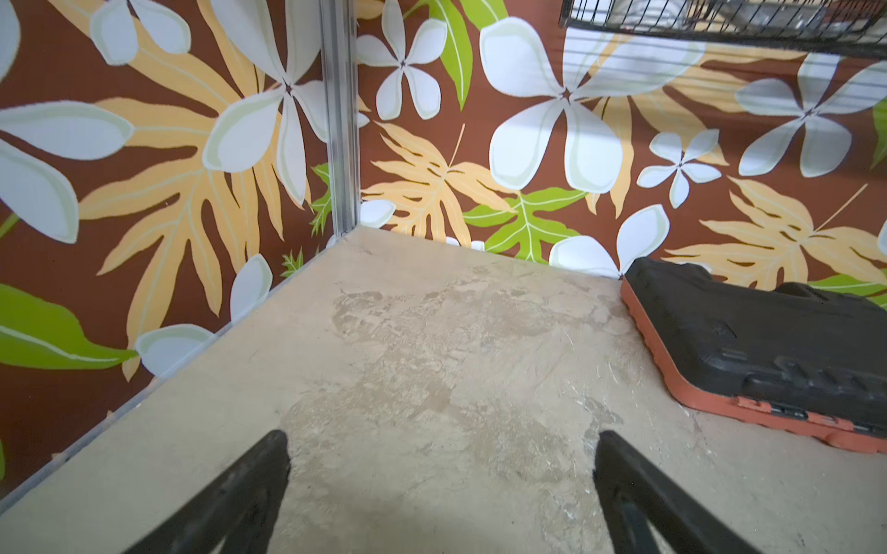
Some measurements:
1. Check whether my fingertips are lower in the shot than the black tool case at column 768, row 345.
Yes.
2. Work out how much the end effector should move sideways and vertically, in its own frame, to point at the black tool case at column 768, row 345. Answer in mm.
The gripper should go 288 mm right and 85 mm down.
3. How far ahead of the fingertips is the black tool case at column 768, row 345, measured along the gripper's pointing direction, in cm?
Something like 15.0 cm.
